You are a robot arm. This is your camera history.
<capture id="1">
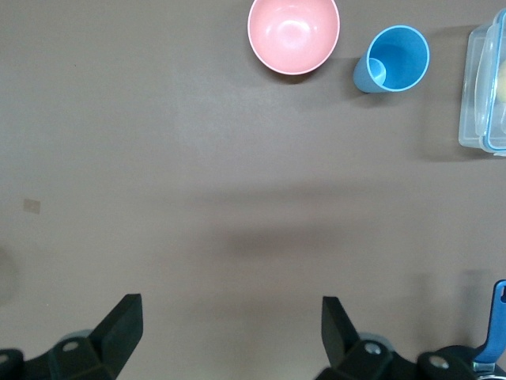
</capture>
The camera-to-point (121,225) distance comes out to 55.4 centimetres.
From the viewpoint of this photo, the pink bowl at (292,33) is 48.7 centimetres away.
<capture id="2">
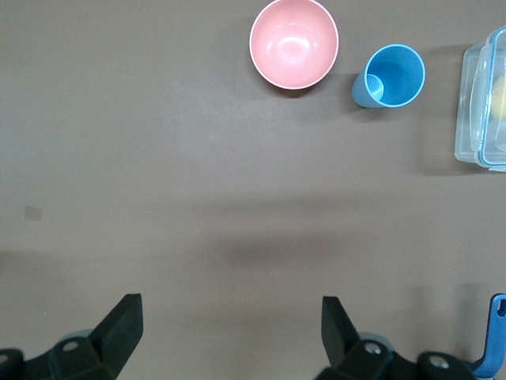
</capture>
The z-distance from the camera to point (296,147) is 53.6 centimetres.
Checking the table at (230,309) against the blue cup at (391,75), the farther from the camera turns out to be the table.
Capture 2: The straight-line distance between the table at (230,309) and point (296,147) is 32.4 centimetres.
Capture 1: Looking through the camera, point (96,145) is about 53.3 centimetres away.
